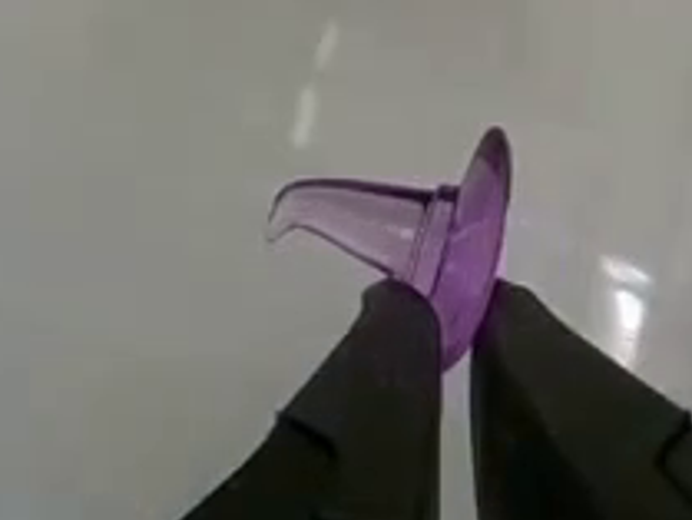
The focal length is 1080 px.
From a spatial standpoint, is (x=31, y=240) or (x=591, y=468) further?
(x=31, y=240)

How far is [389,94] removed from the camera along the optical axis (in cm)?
25.6

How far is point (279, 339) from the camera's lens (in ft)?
0.815

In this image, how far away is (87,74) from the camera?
0.859 ft

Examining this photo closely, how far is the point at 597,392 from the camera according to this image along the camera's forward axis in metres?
0.081

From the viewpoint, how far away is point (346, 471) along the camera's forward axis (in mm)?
69

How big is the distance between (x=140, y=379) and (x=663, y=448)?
0.190m

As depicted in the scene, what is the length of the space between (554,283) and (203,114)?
0.092 m

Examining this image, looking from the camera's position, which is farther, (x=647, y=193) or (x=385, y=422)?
(x=647, y=193)

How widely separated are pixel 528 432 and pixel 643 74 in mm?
190

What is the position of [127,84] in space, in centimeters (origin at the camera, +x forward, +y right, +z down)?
(26.1, -5.3, -4.3)

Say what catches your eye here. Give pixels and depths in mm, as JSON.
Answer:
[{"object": "small translucent purple cone-shaped trinket", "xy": [428, 230], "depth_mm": 104}]

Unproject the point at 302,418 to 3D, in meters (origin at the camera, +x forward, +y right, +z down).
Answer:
(0.078, -0.003, 0.011)

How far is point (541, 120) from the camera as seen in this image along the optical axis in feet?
0.827

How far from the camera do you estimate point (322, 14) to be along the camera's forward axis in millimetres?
260

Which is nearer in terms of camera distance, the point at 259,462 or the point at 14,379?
the point at 259,462

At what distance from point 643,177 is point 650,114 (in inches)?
0.61

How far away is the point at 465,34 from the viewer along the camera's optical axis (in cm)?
25.7
